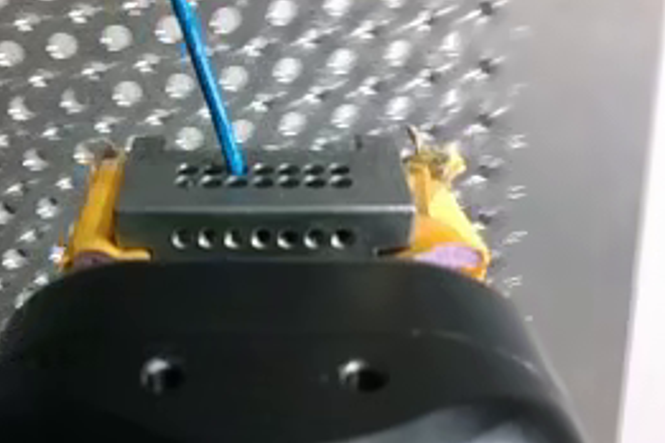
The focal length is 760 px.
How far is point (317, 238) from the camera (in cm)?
12.3
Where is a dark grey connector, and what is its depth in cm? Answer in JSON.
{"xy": [258, 225], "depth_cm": 12.1}
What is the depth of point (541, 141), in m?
0.291
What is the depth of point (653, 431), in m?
0.983
